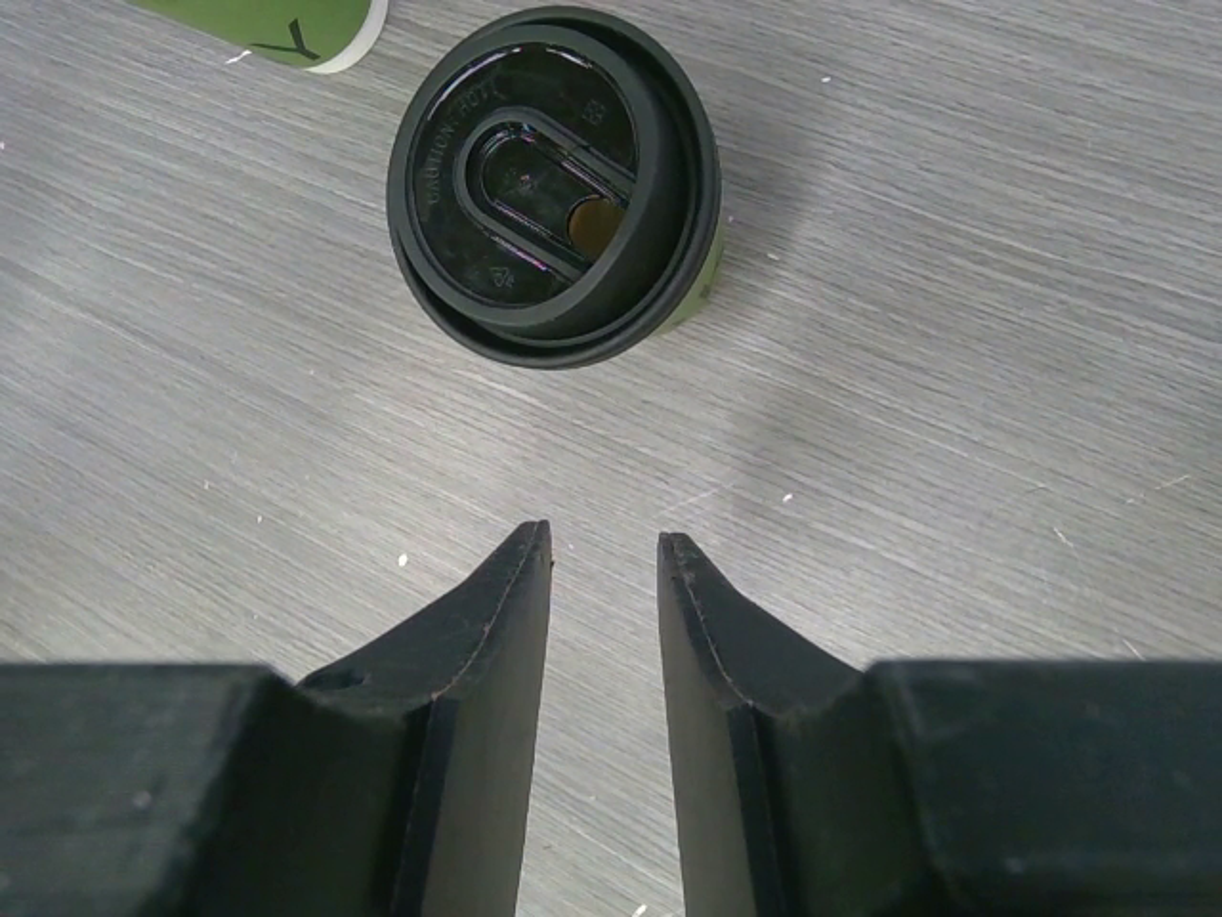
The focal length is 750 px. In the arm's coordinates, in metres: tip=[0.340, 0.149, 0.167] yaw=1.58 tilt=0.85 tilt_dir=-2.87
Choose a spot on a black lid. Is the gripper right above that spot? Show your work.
Black lid: pixel (548, 190)
Where the gripper would land: (717, 481)
Offset right in the image ≈ -0.022 m
Offset up in the image ≈ 0.080 m
Image right, in the arm's axes = (cos(yaw), sin(yaw)) = (cos(1.58), sin(1.58)) = (-0.009, 1.000)
Image up, in the arm's axes = (-sin(yaw), cos(yaw)) = (-1.000, -0.009)
Move = offset right × image right + offset up × image up = -0.022 × (-0.009, 1.000) + 0.080 × (-1.000, -0.009) = (-0.080, -0.023) m
New position = tip + move = (0.340, 0.149) + (-0.080, -0.023) = (0.260, 0.126) m
Length of the move = √((-0.080)² + (-0.023)²) = 0.083 m
Lined up (within 0.02 m)? 0.083 ≥ 0.02, so no
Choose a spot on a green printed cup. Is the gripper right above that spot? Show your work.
Green printed cup: pixel (319, 37)
Where the gripper would land: (717, 481)
Offset right in the image ≈ -0.153 m
Offset up in the image ≈ 0.174 m
Image right, in the arm's axes = (cos(yaw), sin(yaw)) = (cos(1.58), sin(1.58)) = (-0.009, 1.000)
Image up, in the arm's axes = (-sin(yaw), cos(yaw)) = (-1.000, -0.009)
Move = offset right × image right + offset up × image up = -0.153 × (-0.009, 1.000) + 0.174 × (-1.000, -0.009) = (-0.173, -0.155) m
New position = tip + move = (0.340, 0.149) + (-0.173, -0.155) = (0.167, -0.006) m
Length of the move = √((-0.173)² + (-0.155)²) = 0.232 m
Lined up (within 0.02 m)? 0.232 ≥ 0.02, so no
